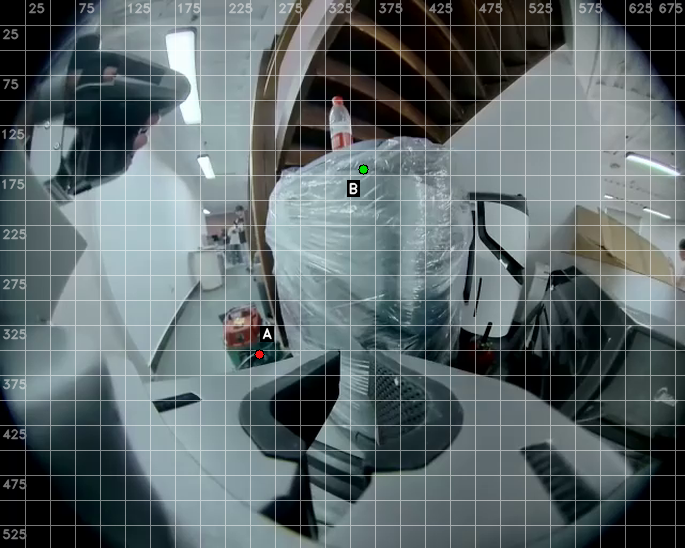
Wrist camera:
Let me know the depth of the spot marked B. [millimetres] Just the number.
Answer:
246
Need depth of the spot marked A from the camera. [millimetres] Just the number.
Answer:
793
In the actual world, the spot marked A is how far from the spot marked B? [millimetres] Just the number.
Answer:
993
